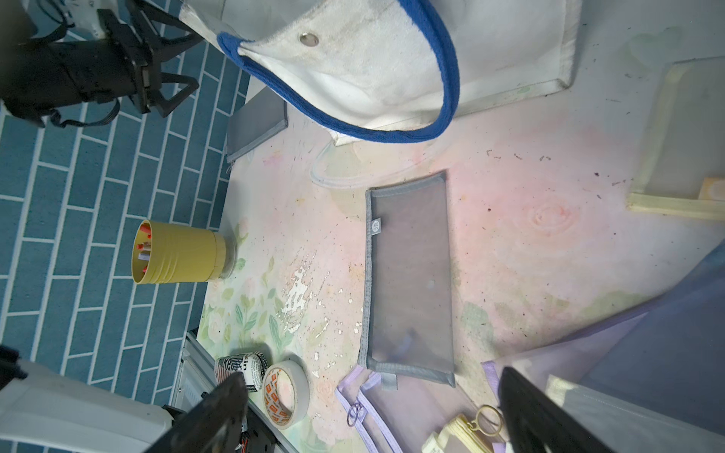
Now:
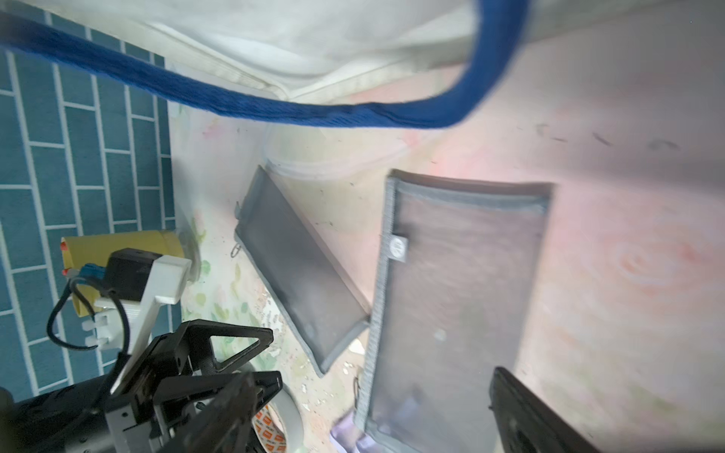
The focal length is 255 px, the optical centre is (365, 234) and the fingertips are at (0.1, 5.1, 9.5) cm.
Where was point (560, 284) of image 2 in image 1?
[503, 237]
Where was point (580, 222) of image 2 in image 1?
[510, 200]
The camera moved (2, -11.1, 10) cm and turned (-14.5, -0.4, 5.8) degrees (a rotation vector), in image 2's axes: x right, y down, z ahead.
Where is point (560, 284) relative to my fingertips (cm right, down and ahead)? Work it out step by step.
Match in image 1: (503, 237)
Lens distortion: small
With the camera's turn undone = (503, 237) rotated by (14.5, 0.4, -5.8) degrees = (507, 156)
Shift in y = 156 - 284 = -128 px
Pixels from centre = 156 - 234 = -78 px
Depth = (focal length * move down - pixels from centre * move ahead) / shift = (255 * (-11.1) - (-78) * 10) / (-128) = (-2830.5 - (-780)) / (-128) = -2050.5 / (-128) = 16.0 cm
Right of the camera: about 12.3 cm
Down from the camera: about 2.9 cm
Offset = (right, down, depth) - fingertips = (12.3, 2.9, 16.0) - (0.1, 5.1, 9.5) = (12.2, -2.2, 6.5) cm
Would the fingertips close on that exact spot? no
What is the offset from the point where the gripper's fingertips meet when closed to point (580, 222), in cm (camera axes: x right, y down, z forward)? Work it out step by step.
Match in image 1: (510, 200)
Lens distortion: small
With the camera's turn undone = (510, 200) rotated by (14.5, 0.4, -5.8) degrees = (516, 114)
Shift in y = 114 - 222 = -108 px
Pixels from centre = 114 - 234 = -120 px
Depth = (focal length * move down - pixels from centre * move ahead) / shift = (255 * (-11.1) - (-120) * 10) / (-108) = (-2830.5 - (-1200)) / (-108) = -1630.5 / (-108) = 15.1 cm
Right of the camera = (x - centre x) * depth / focal length = (580 - 365) * 15.1 / 255 = 12.7 cm
Down from the camera = (y - centre y) * depth / focal length = (222 - 234) * 15.1 / 255 = -0.7 cm
Offset = (right, down, depth) - fingertips = (12.7, -0.7, 15.1) - (0.1, 5.1, 9.5) = (12.6, -5.8, 5.6) cm
Would the fingertips close on that exact spot? no
